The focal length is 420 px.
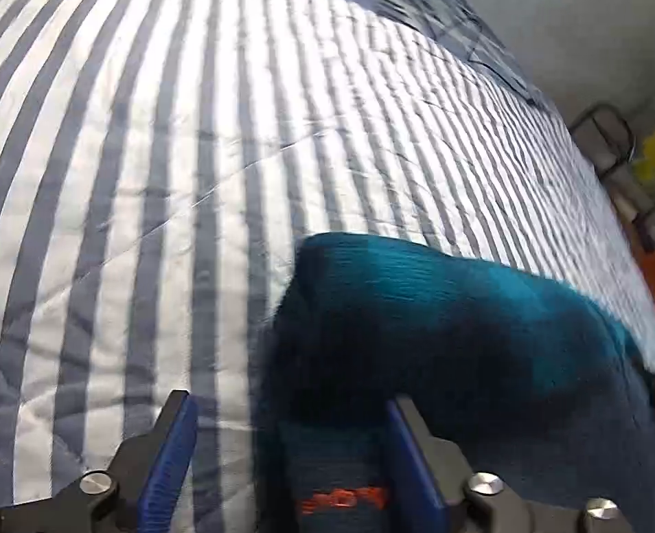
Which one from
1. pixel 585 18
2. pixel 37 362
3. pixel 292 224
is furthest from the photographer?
pixel 585 18

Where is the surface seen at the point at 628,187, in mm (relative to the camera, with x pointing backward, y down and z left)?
(-1833, -446, -1622)

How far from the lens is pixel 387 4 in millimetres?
518

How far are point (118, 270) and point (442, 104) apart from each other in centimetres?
32.5

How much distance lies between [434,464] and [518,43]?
1966 millimetres

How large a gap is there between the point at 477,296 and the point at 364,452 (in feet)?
0.199

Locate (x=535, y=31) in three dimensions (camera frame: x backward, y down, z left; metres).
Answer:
(-1.485, -1.020, -0.923)

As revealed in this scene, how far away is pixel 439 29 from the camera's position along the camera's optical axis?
587 millimetres

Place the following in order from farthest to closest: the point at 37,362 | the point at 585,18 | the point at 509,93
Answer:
the point at 585,18, the point at 509,93, the point at 37,362

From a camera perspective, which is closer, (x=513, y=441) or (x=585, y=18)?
(x=513, y=441)

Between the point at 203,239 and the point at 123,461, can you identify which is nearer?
the point at 123,461

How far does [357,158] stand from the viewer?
23.9cm

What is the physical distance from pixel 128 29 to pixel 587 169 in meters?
0.686

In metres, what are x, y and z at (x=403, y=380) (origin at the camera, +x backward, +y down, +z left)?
(-0.124, 0.034, -0.023)

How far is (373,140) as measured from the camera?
0.260 meters

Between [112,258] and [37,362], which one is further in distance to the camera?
[112,258]

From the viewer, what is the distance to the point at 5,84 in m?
0.143

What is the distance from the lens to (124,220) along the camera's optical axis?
0.474 ft

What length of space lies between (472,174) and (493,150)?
84 mm

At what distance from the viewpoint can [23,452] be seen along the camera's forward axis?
8.6 centimetres

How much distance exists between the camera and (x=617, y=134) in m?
1.621

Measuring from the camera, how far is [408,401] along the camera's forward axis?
0.355ft

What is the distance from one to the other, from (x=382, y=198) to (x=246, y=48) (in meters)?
0.133
